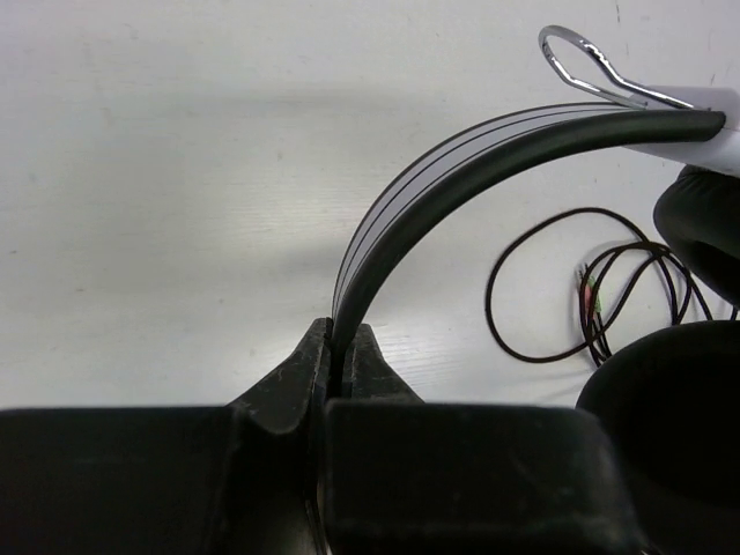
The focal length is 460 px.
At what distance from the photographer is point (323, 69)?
0.35 metres

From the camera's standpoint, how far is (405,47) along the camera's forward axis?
37.0cm

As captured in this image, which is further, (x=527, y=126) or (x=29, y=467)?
(x=527, y=126)

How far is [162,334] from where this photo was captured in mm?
329

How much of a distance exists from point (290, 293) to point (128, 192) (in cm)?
13.6

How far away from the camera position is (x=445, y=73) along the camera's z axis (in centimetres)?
38.0

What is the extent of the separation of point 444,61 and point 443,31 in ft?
0.08

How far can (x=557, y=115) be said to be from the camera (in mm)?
107

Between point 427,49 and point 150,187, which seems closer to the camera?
point 150,187

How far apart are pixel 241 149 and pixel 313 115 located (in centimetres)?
6.3

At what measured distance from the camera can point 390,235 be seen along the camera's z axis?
0.363 feet

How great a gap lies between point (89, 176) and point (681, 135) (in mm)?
339

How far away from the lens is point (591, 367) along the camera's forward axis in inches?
16.82

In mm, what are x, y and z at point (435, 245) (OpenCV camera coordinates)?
(62, -30, 383)

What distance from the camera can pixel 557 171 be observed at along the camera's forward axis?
0.41 m

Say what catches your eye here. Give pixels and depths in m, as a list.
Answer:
- headband (463, 174): 0.105 m

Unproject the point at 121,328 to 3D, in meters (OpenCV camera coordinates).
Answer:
(-0.171, 0.034, 0.322)

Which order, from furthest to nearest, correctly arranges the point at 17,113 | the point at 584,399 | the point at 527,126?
the point at 17,113
the point at 584,399
the point at 527,126
